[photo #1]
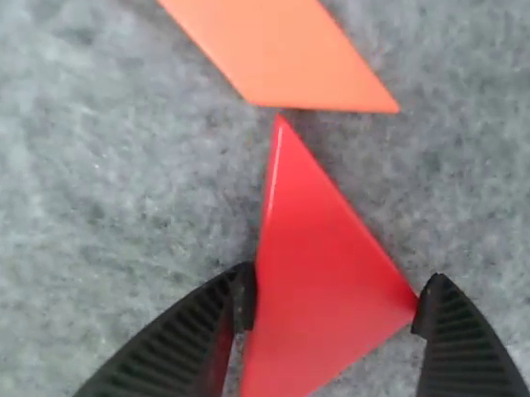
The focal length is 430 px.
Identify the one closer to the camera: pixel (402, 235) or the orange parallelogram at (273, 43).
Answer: orange parallelogram at (273, 43)
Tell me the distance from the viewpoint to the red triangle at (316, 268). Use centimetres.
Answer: 11.1
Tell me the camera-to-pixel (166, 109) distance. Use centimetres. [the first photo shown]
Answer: 10.6
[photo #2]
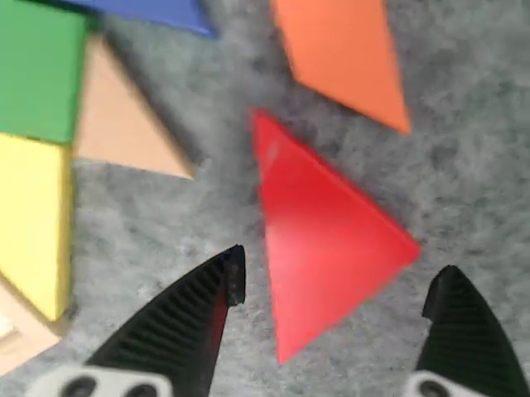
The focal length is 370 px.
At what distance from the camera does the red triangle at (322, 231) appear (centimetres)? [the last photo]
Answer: 11.6
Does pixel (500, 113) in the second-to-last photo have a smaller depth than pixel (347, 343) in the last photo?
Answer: Yes.
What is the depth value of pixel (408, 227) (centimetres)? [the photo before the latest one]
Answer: 12.1
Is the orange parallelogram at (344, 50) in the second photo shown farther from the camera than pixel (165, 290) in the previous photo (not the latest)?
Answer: No.
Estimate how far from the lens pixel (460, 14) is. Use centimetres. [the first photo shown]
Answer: 10.5
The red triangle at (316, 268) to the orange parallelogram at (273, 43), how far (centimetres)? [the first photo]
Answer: 5.6
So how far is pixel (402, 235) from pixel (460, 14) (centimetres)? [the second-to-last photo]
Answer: 5.9
